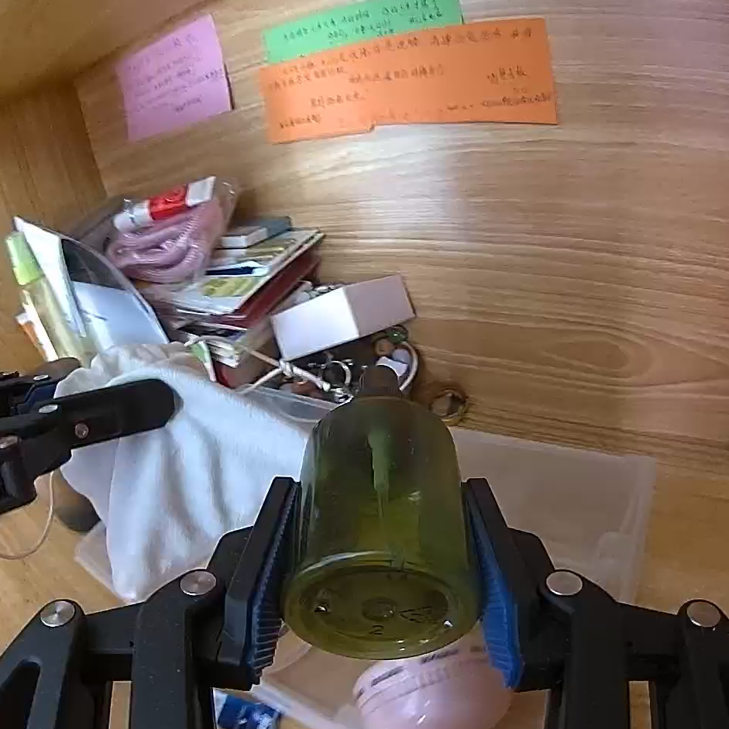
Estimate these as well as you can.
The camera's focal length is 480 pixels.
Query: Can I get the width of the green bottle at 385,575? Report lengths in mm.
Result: 35 mm
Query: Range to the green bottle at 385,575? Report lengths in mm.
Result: 86 mm
